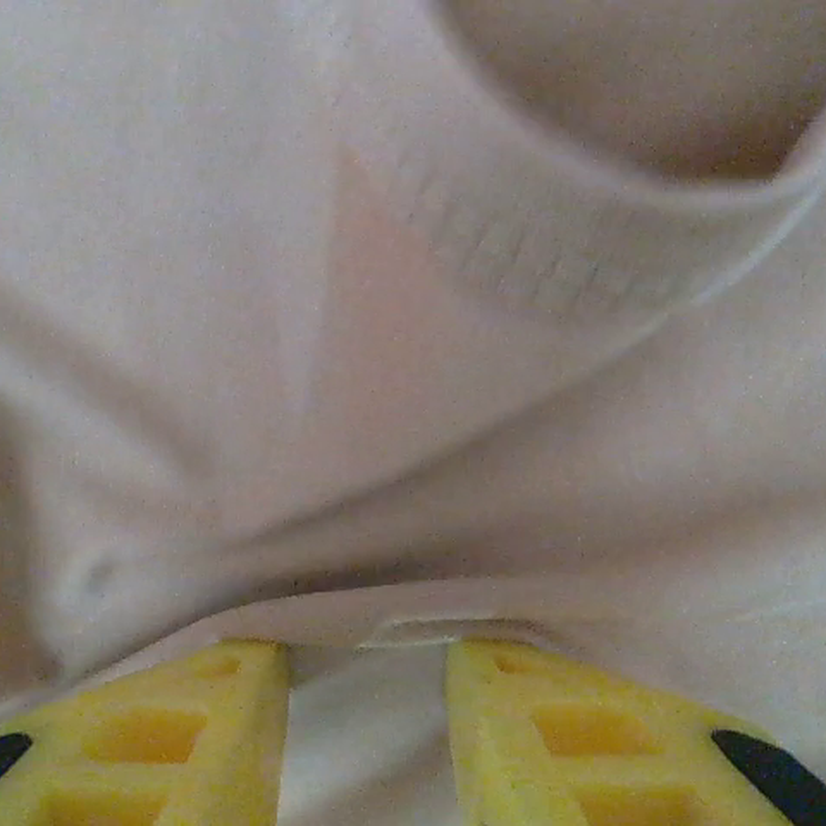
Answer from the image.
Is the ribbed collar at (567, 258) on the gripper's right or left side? right
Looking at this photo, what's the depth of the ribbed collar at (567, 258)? roughly 7 centimetres
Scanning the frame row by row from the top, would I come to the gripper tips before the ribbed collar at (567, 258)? no
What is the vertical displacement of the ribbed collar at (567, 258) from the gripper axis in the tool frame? 6 centimetres up
